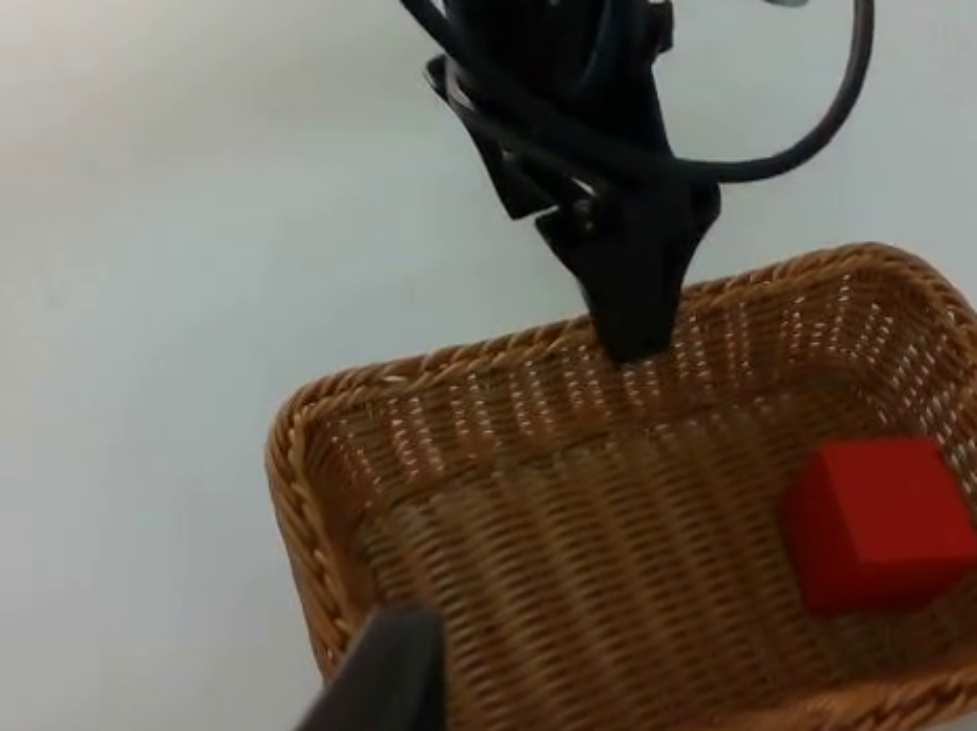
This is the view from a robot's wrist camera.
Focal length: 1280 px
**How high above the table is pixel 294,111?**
Its height is 0.0cm.

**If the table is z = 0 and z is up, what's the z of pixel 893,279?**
It's 6.3cm up.

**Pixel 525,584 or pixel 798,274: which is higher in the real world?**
Pixel 798,274 is higher.

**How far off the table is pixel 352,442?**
It's 4.7cm up.

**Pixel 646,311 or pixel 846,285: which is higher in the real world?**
It's pixel 646,311.

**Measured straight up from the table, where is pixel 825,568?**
It's 4.4cm up.

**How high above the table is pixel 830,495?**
It's 6.6cm up.

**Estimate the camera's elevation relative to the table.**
The camera is at 47.1cm.

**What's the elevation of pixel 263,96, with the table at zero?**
It's 0.0cm up.

